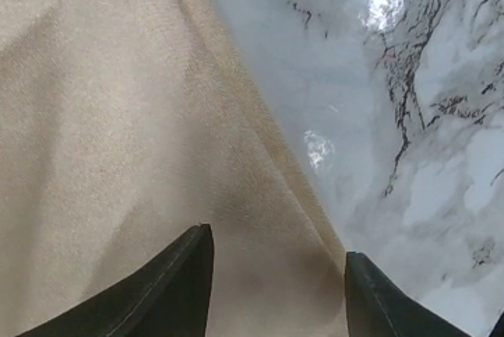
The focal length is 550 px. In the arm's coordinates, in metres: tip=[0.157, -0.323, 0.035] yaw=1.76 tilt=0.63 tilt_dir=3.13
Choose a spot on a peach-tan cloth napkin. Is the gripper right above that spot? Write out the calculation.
Peach-tan cloth napkin: at (30, 106)
Going straight down, the gripper lands at: (267, 242)
Error right in the picture ≈ -0.064 m
Error up in the picture ≈ 0.042 m
Picture right, in the arm's axes = (cos(yaw), sin(yaw)) = (cos(1.76), sin(1.76)) = (-0.188, 0.982)
Picture up, in the arm's axes = (-sin(yaw), cos(yaw)) = (-0.982, -0.188)
Move = error right · picture right + error up · picture up = -0.064 · (-0.188, 0.982) + 0.042 · (-0.982, -0.188) = (-0.029, -0.071) m
New position = tip + move = (0.157, -0.323) + (-0.029, -0.071) = (0.128, -0.394) m
Length of the move = √((-0.029)² + (-0.071)²) = 0.077 m
Lined up (within 0.02 m)? 0.077 ≥ 0.02, so no
